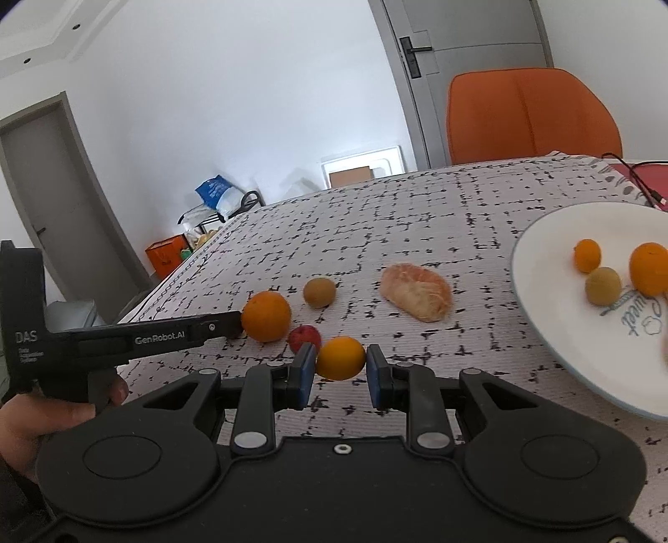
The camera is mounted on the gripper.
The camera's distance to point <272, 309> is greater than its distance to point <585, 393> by 111 mm.
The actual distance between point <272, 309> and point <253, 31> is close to 1833 mm.
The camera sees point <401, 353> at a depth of 198 mm.
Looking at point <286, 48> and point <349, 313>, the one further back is point <286, 48>.
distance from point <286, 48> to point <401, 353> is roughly 1781 mm
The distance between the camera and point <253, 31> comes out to 1311 mm.
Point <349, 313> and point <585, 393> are 181 mm apart.
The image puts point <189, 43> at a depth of 1371 mm.
